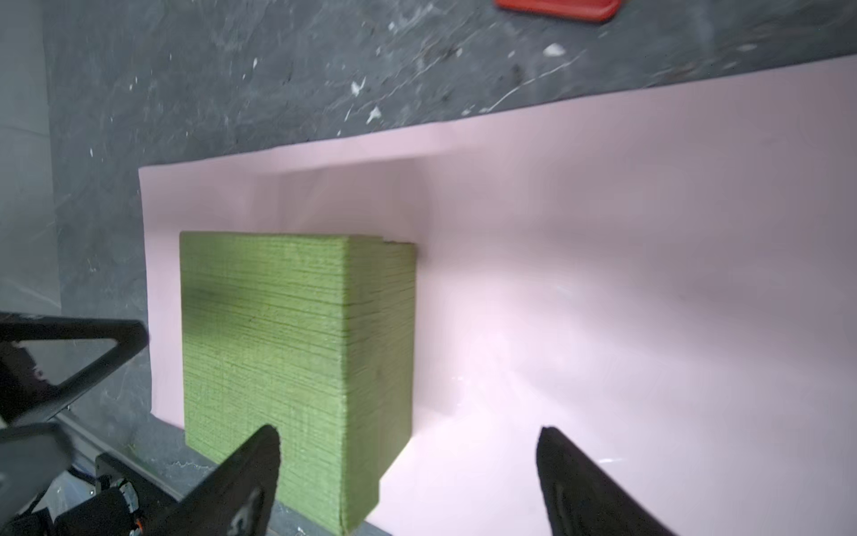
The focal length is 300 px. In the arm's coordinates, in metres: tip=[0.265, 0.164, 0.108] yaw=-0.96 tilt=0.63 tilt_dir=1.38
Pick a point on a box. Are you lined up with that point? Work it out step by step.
Box: pixel (278, 343)
Where the gripper would land if it went straight down: (480, 352)
Gap right in the image ≈ -0.083 m
Gap up in the image ≈ 0.014 m
Image right, in the arm's axes = (cos(yaw), sin(yaw)) = (cos(-0.96), sin(-0.96)) = (0.574, -0.819)
Image up, in the arm's axes = (-sin(yaw), cos(yaw)) = (0.819, 0.574)
Move = gap right · image right + gap up · image up = -0.083 · (0.574, -0.819) + 0.014 · (0.819, 0.574) = (-0.036, 0.076) m
New position = tip + move = (0.265, 0.164) + (-0.036, 0.076) = (0.229, 0.240) m
Length of the move = √((-0.036)² + 0.076²) = 0.084 m
Lined up (within 0.02 m)? 0.084 ≥ 0.02, so no
